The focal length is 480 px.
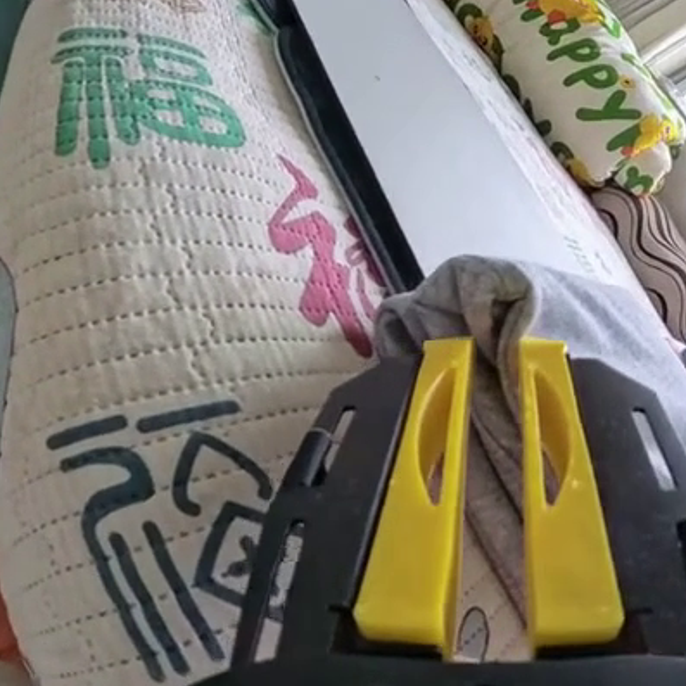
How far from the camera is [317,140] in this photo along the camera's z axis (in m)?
0.335

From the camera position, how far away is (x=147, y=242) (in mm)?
209

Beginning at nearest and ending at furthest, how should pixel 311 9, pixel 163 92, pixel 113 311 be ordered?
pixel 113 311
pixel 163 92
pixel 311 9

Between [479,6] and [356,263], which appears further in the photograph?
[479,6]

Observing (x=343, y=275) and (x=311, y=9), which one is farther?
(x=311, y=9)

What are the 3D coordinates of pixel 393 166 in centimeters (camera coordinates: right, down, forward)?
(3.4, -13.6, 36.2)

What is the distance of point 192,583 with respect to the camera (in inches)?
6.08

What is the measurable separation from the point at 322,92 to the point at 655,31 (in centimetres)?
256.1

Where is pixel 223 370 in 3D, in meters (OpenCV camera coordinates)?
(-0.049, 0.011, 0.200)

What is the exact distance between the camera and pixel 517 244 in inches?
19.59

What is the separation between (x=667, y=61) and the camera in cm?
194.9

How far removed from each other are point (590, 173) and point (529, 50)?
57.0cm

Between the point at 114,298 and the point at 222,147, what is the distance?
0.116m

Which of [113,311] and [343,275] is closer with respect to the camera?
[113,311]

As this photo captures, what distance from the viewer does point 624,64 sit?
1510 mm

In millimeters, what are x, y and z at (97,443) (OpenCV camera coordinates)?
(-89, 34, 166)

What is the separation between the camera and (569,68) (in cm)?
155.5

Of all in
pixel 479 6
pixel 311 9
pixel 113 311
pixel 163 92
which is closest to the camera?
pixel 113 311

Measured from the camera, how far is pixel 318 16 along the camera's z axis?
0.432 metres

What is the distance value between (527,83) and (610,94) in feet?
1.123

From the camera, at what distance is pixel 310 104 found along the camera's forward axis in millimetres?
346

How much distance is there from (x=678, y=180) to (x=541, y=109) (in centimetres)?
91.6

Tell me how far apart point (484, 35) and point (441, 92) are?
1464 millimetres
